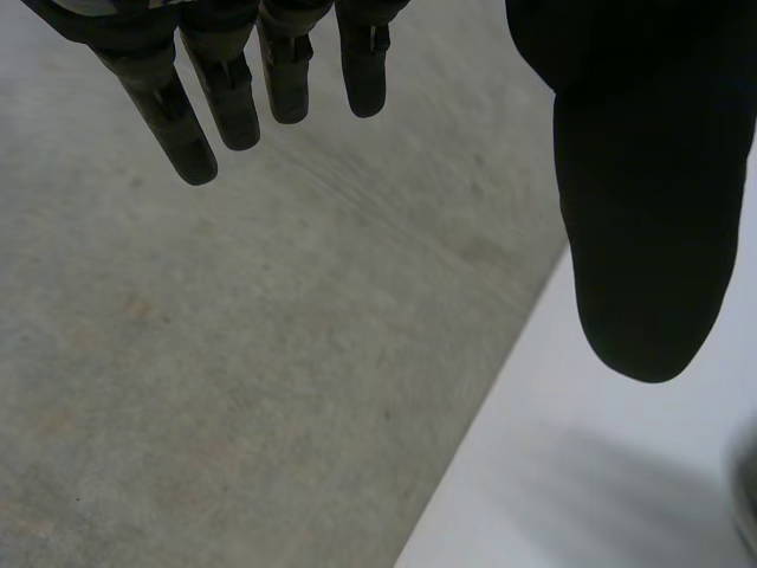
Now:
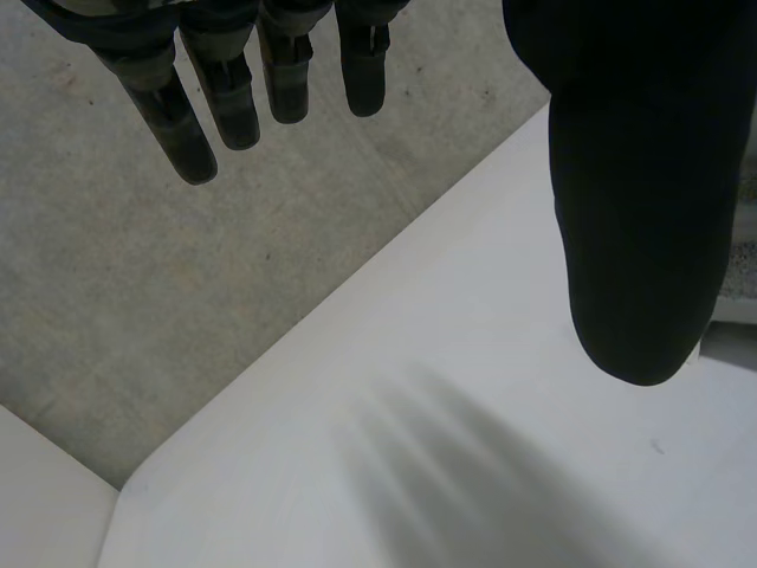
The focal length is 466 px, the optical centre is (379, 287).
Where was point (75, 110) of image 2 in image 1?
[153, 335]
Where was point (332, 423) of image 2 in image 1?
out of view
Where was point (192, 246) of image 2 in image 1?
[304, 434]
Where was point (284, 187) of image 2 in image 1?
[380, 335]
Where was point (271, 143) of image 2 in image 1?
[353, 294]
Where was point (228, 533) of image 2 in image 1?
out of view
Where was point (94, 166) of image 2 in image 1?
[184, 385]
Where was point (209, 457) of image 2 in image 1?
out of view
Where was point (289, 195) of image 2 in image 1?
[388, 341]
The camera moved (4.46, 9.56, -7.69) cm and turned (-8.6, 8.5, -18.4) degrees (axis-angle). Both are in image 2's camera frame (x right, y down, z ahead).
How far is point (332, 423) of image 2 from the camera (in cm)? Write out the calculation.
Same point in image 1: out of view, so can't triangulate
Depth by eye ≈ 40.1 cm
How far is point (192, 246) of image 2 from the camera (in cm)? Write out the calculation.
Same point in image 1: (304, 434)
Lens distortion: small
Without the rotation = (304, 434) rotated by (8.6, -8.5, 18.4) degrees = (203, 323)
Parallax in y = 323 − 246 = 77 px
Pixels from centre = 323 − 287 = 36 px
Depth = (focal length × move down − pixels from centre × move ahead) ÷ parallax = (466 × 9.56 − 36 × (-7.69)) ÷ 77 = (4454.96 − (-276.84)) ÷ 77 = 4731.8 ÷ 77 = 61.5 cm
